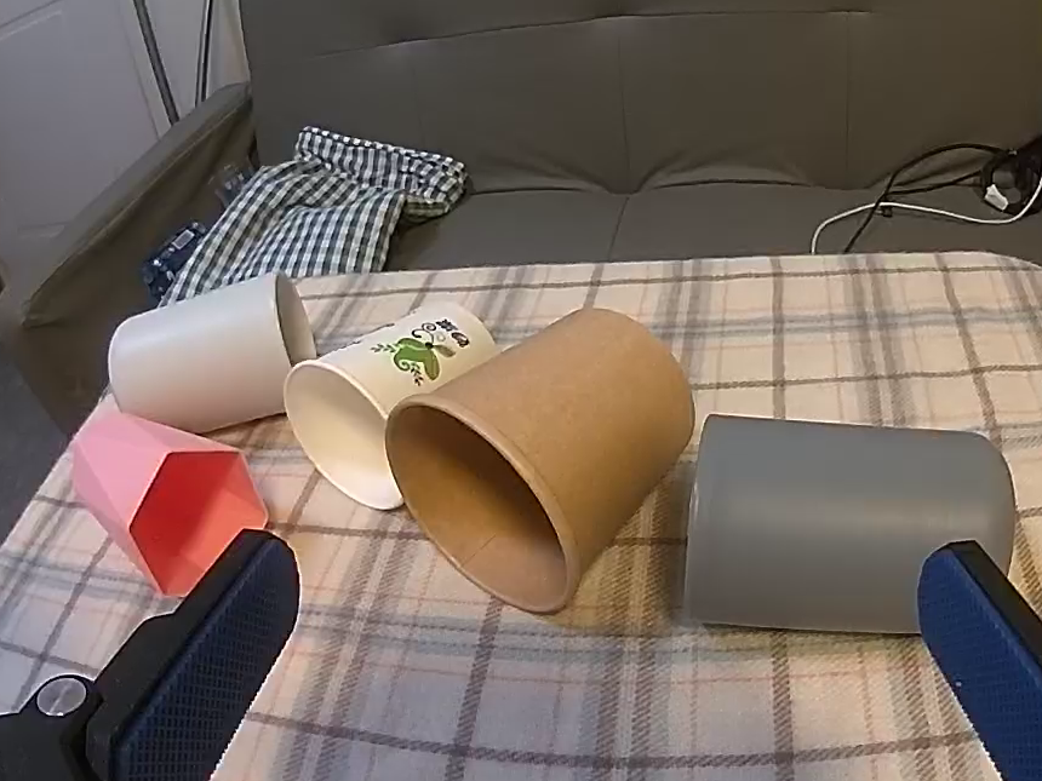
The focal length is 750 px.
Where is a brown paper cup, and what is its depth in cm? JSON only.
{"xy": [521, 464], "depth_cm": 21.7}
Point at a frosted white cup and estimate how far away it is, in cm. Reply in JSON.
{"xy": [198, 366], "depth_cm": 32.1}
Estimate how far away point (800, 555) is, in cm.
20.8
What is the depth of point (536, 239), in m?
0.90
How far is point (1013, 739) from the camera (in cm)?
7.0
